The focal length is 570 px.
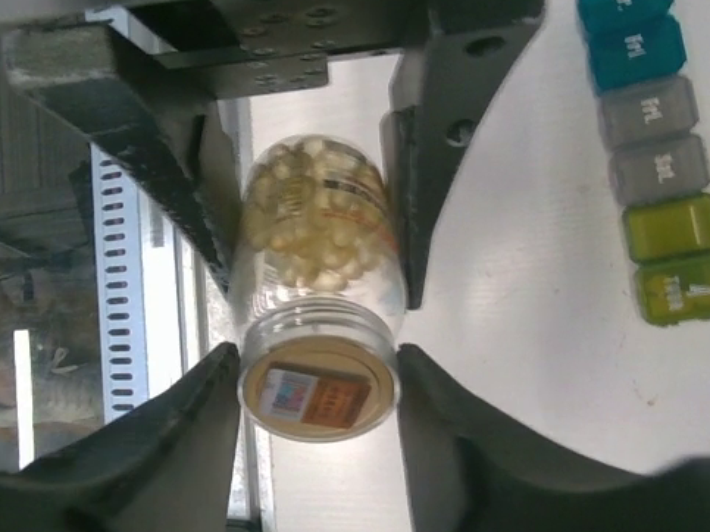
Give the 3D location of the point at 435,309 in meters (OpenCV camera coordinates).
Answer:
(0.045, 0.025, 0.327)

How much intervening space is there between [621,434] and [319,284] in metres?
0.23

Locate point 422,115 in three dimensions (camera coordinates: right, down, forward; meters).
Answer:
(0.015, -0.035, 0.134)

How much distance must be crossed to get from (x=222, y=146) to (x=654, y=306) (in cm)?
21.3

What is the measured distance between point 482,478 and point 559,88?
28.6 cm

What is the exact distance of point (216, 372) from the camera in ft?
0.38

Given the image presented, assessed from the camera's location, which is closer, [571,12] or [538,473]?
[538,473]

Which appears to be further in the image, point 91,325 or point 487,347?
point 91,325

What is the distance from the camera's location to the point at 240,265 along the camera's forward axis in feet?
0.53

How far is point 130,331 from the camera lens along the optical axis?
1.265ft

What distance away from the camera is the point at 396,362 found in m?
0.14

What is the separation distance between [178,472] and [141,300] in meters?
0.33

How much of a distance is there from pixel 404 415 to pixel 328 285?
0.120ft

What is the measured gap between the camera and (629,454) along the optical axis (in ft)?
0.97

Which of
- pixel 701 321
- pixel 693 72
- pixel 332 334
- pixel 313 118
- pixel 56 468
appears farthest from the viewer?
pixel 313 118

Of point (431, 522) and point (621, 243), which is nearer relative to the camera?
point (431, 522)

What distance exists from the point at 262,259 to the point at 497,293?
195 mm

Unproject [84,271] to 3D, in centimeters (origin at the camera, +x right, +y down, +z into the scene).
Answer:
(-19.4, 0.3, 39.9)

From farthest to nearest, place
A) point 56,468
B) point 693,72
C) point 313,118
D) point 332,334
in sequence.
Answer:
1. point 313,118
2. point 693,72
3. point 332,334
4. point 56,468

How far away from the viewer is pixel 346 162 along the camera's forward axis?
0.18m

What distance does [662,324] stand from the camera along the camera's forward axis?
274 mm

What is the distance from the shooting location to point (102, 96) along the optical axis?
11.1 cm

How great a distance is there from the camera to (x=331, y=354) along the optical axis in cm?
13.0
